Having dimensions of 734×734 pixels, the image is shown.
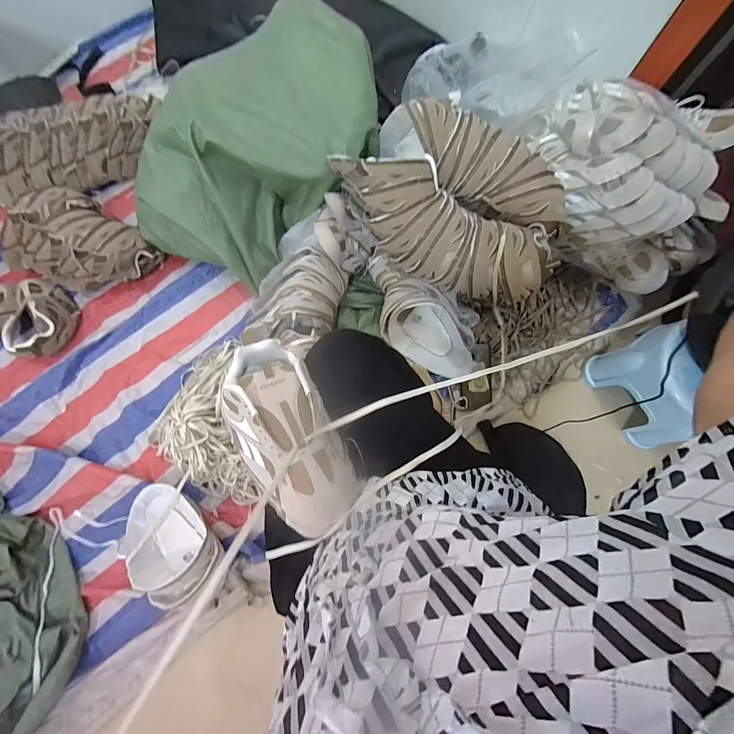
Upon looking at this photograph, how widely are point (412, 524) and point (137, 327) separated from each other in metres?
0.950

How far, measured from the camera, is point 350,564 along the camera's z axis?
1.003 feet

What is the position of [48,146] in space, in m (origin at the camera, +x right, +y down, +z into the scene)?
(-0.884, -0.612, 0.913)

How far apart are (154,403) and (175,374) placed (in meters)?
0.096

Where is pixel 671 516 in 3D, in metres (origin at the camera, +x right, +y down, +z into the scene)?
(0.168, 0.082, 0.181)

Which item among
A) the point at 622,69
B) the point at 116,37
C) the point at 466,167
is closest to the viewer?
the point at 466,167

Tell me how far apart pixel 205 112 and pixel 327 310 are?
0.494m

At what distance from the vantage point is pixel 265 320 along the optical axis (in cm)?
79.0

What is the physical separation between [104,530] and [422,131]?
45.19 inches

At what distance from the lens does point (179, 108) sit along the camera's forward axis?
71.9 centimetres

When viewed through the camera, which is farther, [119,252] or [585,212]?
[119,252]

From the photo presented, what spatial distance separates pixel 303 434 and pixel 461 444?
505mm

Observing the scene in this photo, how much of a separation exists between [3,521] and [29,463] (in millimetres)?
141

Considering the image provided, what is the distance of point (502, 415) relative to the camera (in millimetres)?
842

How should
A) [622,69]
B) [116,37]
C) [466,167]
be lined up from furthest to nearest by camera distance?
[116,37], [622,69], [466,167]

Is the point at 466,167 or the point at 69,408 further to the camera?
the point at 69,408

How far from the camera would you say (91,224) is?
2.770ft

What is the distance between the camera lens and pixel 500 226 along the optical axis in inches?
24.24

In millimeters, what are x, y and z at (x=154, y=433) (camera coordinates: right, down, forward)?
(-539, 168, 834)

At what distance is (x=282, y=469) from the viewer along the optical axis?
0.407m

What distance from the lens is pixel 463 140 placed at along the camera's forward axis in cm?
65.0

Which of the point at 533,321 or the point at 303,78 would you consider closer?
the point at 303,78

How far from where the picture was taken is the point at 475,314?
844 millimetres
